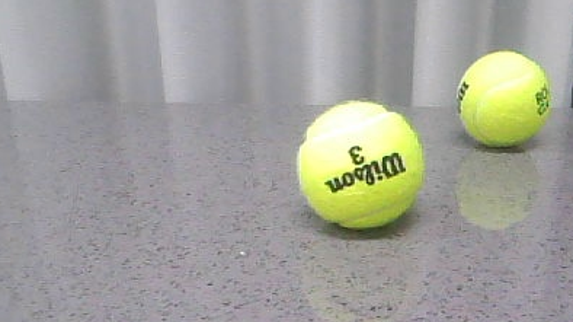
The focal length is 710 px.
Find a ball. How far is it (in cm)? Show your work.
Position in the image: (502, 93)
Edge pixels: (503, 51), (503, 146)
Size in pixels = 146 - 51 = 95 px
Actual size ≈ 6.6 cm
Depth = focal length · actual size / size in pixels = 710 · 6.6 / 95 = 49.3 cm
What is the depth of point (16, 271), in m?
0.349
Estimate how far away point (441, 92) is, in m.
0.646
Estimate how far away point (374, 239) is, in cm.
38.0
